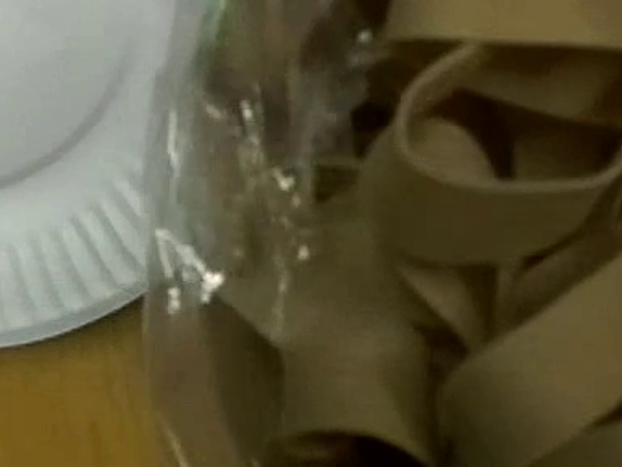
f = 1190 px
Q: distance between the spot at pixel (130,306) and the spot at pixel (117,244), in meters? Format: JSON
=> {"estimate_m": 0.025}
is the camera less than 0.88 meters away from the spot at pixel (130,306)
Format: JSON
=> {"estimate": true}
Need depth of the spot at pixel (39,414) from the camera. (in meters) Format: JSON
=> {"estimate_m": 0.372}
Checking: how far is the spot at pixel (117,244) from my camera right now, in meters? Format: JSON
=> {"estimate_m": 0.335}
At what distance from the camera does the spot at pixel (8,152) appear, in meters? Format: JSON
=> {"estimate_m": 0.335}
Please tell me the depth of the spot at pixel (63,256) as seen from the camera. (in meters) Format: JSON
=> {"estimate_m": 0.339}
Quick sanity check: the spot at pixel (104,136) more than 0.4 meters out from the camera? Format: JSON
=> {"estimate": false}
